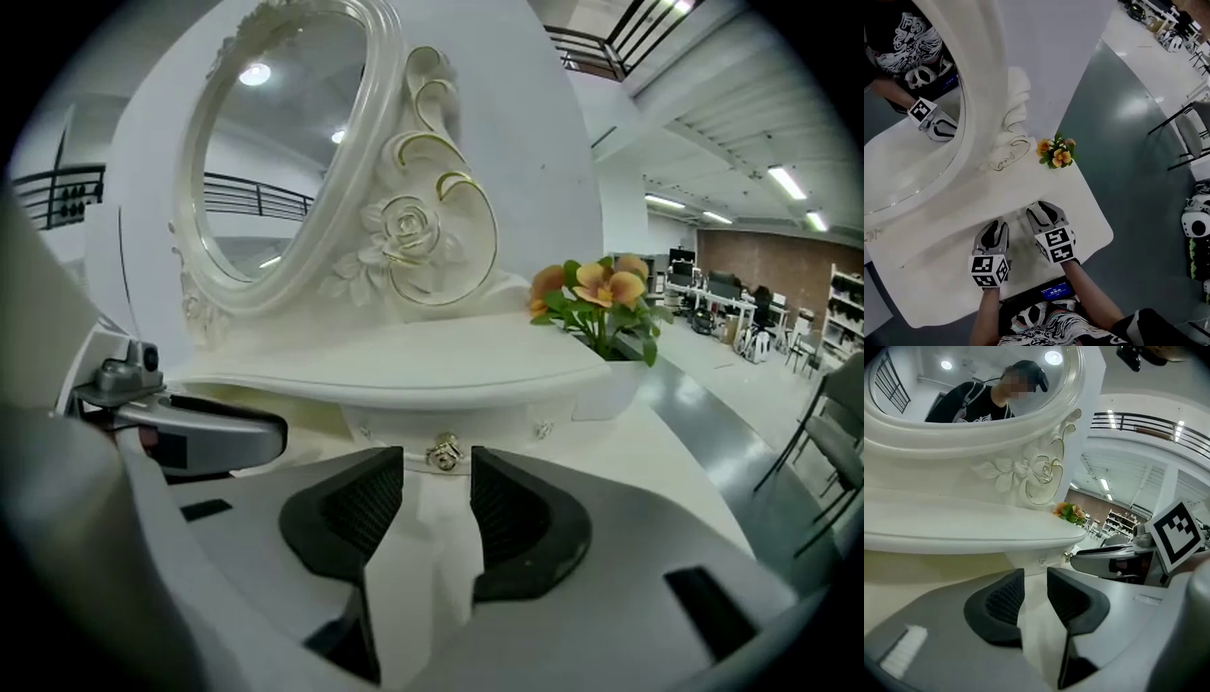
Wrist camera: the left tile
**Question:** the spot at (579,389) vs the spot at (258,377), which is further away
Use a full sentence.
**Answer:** Between the spot at (579,389) and the spot at (258,377), the greater distance from the camera belongs to the spot at (258,377).

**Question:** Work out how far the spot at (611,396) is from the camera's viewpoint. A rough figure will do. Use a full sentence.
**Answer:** The depth of the spot at (611,396) is 5 in.

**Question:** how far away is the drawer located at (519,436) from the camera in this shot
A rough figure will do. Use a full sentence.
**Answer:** The camera is separated from the drawer located at (519,436) by 5 in.

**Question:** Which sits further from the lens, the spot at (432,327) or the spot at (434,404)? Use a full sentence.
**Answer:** Of the spot at (434,404) and the spot at (432,327), the more distant from the viewpoint is the spot at (432,327).

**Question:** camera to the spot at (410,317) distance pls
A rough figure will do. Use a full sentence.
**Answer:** Seen from the camera, the spot at (410,317) lies at a depth of 9 in.

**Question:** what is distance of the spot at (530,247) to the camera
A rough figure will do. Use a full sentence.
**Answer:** From where the picture was taken, the spot at (530,247) is about 8 in away.

